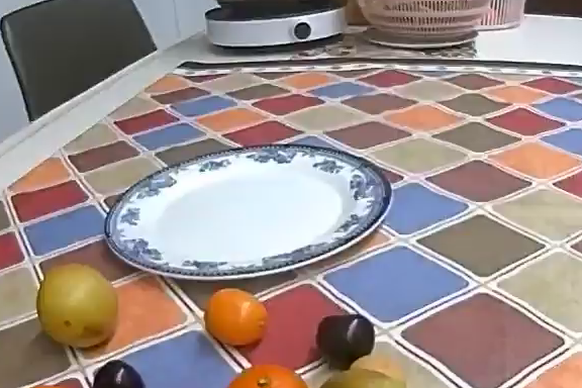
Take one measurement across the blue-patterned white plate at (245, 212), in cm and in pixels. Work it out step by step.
Actual span ≈ 21.4 cm
Opposite edges: (106, 235), (390, 190)
Span in pixels = √((390 − 106)² + (235 − 190)²) = 288 px
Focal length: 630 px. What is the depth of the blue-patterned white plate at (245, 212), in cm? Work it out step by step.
Depth = focal length × actual span ÷ span in pixels = 630 × 21.4 ÷ 288 = 46.8 cm
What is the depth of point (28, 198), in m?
0.534
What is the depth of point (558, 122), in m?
0.629
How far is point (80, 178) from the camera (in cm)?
57.0
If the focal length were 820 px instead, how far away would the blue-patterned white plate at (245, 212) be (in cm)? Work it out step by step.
Depth = focal length × actual span ÷ span in pixels = 820 × 21.4 ÷ 288 = 60.9 cm
